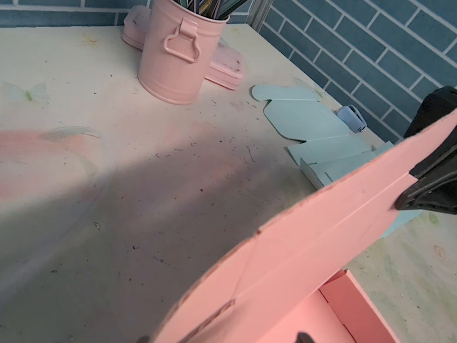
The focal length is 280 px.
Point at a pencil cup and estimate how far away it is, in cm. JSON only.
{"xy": [183, 35], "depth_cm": 33.7}
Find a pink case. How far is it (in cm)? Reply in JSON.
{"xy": [228, 68], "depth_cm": 47.3}
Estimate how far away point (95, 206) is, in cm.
26.2
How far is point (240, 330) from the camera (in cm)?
14.8
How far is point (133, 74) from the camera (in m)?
0.406
